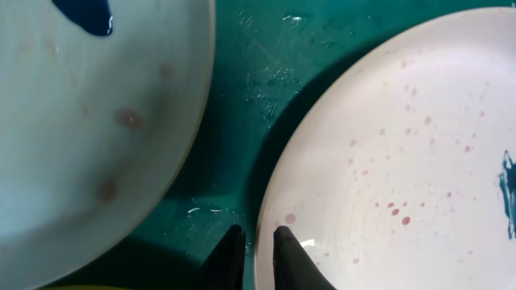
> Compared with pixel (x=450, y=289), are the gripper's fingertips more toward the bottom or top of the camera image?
Top
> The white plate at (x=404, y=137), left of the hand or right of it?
Right
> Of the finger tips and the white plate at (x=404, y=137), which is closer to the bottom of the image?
The finger tips
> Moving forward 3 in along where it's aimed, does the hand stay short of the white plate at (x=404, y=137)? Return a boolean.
False
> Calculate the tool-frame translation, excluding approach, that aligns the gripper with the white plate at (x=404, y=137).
2.5 in right and 1.0 in up
